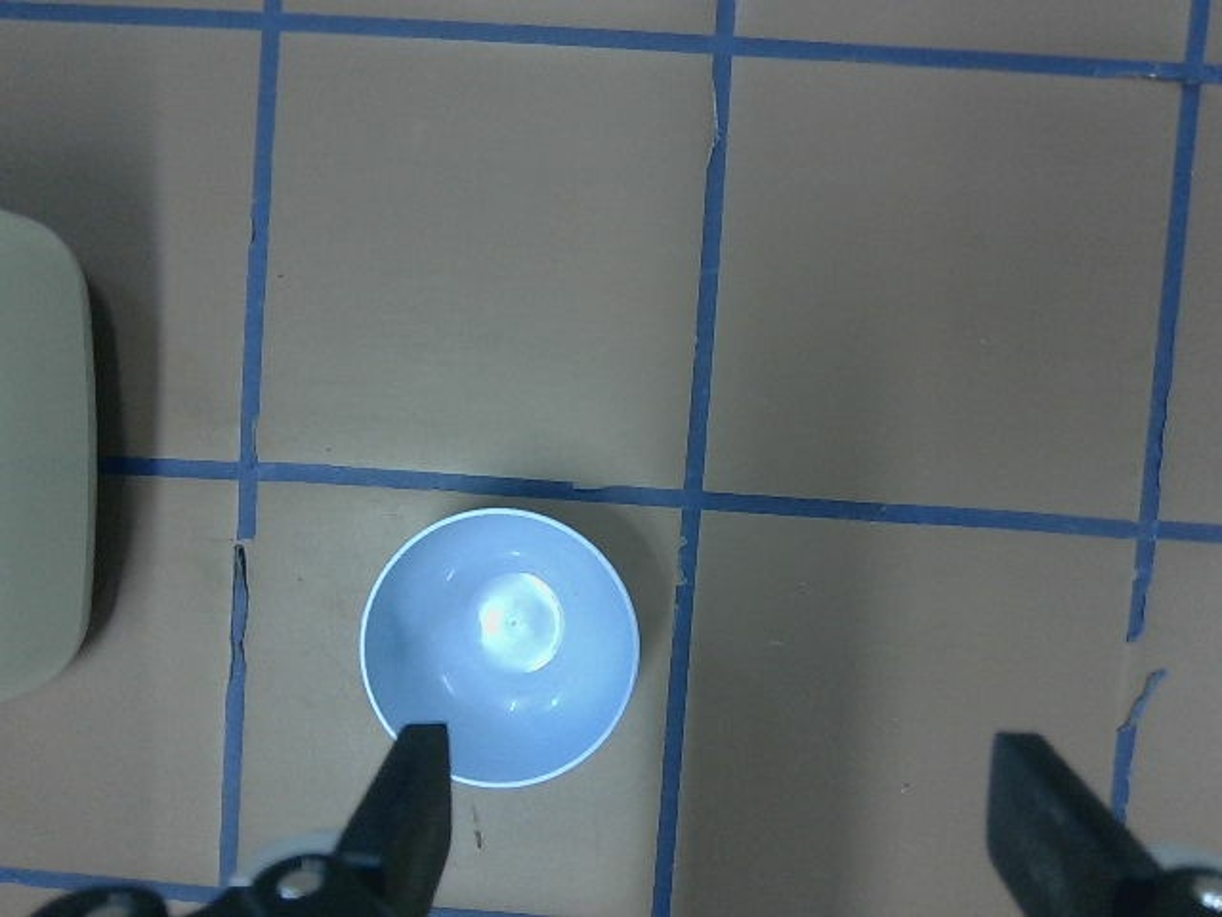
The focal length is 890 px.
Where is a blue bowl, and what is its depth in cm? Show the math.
Location: (499, 629)
Edge pixels: (386, 565), (616, 725)
Size in pixels = sqrt((616 - 386)**2 + (725 - 565)**2) = 280 px
Actual size ~ 13.6 cm
Distance from the camera = focal length * actual size / size in pixels = 890 * 13.6 / 280 = 43.2 cm
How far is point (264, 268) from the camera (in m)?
0.48
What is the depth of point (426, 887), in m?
0.14
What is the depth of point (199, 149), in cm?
47.7
